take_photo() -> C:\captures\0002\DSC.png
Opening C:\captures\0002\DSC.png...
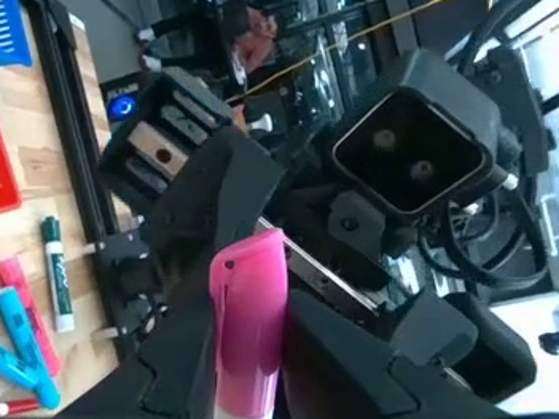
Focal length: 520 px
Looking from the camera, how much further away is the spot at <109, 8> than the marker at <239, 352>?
3366 millimeters.
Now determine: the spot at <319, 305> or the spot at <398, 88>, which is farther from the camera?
The spot at <398, 88>.
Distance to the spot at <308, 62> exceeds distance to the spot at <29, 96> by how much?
3488 millimeters.
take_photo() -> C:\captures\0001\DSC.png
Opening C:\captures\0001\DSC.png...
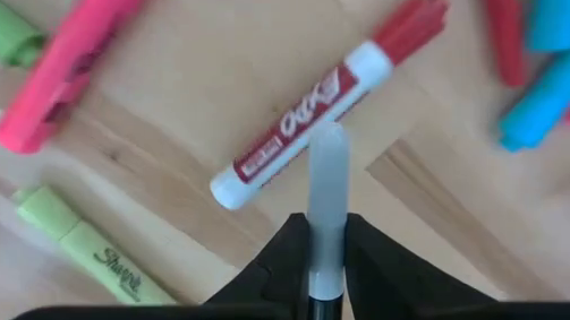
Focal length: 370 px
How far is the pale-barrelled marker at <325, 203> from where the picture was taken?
95 millimeters.
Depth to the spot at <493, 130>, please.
166 millimeters.
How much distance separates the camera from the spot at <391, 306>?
65 millimeters.
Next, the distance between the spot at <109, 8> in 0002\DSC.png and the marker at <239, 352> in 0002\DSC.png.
3834 millimeters.
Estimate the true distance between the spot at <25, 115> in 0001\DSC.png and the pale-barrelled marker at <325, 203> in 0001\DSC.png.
135 millimeters.
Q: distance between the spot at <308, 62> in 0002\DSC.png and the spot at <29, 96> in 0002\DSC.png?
3657 millimeters.
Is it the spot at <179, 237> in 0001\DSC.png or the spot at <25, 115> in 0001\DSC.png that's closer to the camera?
The spot at <25, 115> in 0001\DSC.png.
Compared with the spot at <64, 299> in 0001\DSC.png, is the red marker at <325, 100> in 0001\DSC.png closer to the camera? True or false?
True.
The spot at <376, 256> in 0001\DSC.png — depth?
75 millimeters.
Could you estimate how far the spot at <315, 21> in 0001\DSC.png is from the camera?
148 millimeters.
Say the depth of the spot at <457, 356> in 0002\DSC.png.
198 millimeters.
